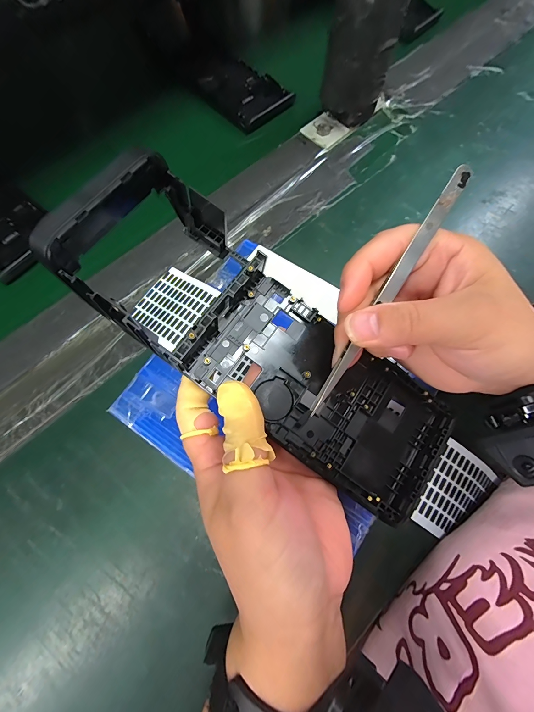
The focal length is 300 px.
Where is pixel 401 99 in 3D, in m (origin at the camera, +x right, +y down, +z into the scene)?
(0.158, -0.302, 0.358)

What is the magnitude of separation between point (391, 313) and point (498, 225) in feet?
0.878

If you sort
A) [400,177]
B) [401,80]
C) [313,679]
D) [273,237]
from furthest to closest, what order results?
[401,80] → [400,177] → [273,237] → [313,679]

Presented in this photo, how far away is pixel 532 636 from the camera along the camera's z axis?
138mm

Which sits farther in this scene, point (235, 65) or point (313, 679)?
point (235, 65)

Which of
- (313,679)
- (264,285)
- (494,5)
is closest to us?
(313,679)

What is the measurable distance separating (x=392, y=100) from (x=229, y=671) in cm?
51.6

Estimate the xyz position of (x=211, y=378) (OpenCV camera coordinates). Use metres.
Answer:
(-0.030, 0.012, 0.164)

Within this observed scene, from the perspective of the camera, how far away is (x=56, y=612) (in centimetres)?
19.9

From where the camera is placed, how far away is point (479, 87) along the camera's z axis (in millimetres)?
371

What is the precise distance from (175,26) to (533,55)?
0.448 m

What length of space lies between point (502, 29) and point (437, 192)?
323 mm

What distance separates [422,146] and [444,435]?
0.334 metres

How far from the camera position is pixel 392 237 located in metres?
0.142

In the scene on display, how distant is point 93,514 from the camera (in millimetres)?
217

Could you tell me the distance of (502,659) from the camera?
0.445 ft

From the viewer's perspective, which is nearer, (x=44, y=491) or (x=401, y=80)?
(x=44, y=491)

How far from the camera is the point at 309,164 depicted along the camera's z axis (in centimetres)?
31.8

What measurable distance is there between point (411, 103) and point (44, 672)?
1.987ft

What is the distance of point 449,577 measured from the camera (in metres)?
0.175

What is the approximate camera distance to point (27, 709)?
0.182m

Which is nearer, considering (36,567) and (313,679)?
(313,679)

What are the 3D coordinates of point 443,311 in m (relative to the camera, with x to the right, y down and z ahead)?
(0.074, -0.019, 0.127)
